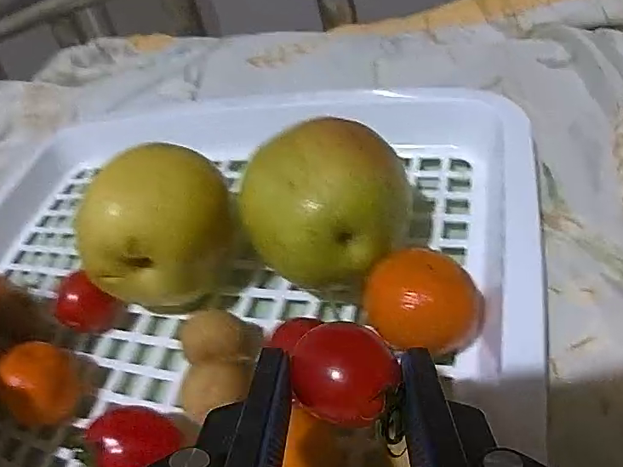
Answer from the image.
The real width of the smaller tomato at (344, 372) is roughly 0.024m.
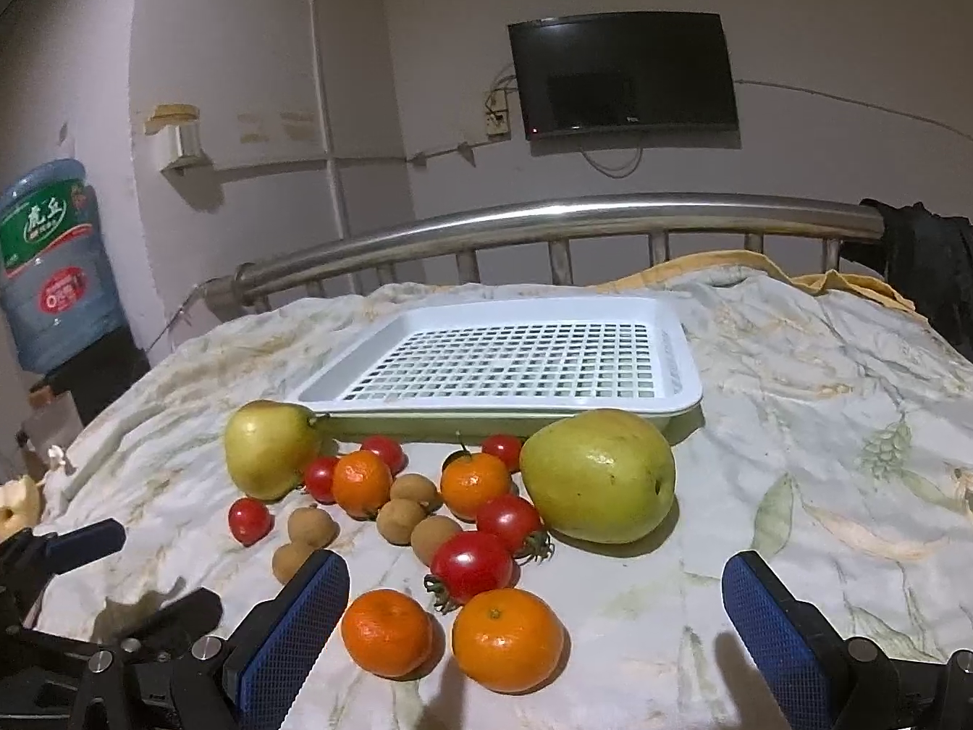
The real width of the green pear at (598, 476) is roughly 0.072m.
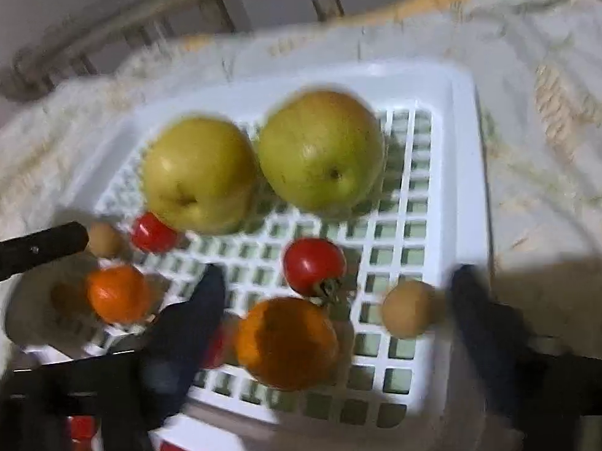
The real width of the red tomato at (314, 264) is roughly 0.028m.
